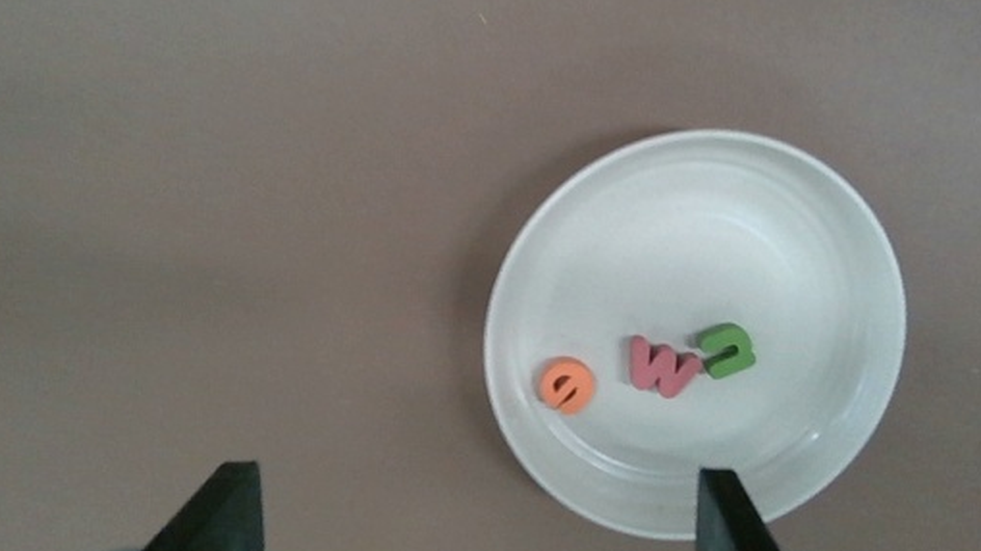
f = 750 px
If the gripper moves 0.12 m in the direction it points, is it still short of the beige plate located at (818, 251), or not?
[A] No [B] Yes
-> B
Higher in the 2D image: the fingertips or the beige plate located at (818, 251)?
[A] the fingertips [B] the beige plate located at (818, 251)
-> B
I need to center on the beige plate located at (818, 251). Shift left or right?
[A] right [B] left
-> A
